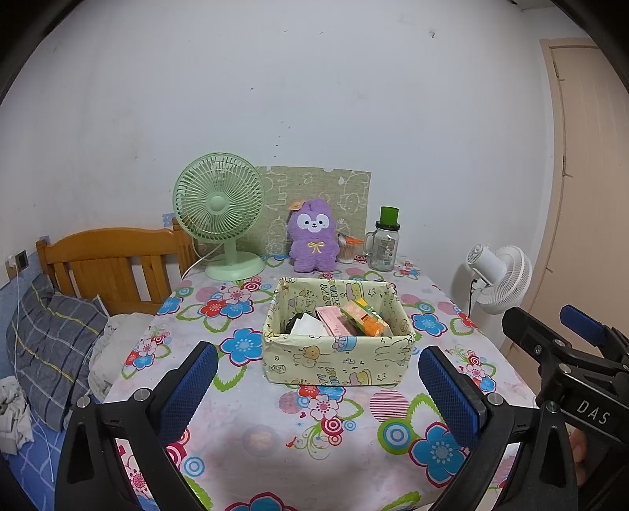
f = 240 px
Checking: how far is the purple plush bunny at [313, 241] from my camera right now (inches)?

25.7 inches.

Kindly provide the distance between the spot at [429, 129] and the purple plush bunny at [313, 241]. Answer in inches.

22.4 inches.

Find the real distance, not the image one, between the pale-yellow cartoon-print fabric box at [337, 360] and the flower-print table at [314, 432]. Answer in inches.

3.9 inches.

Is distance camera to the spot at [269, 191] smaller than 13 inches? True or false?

False.

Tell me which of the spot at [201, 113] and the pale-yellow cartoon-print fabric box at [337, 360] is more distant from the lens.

The spot at [201, 113].

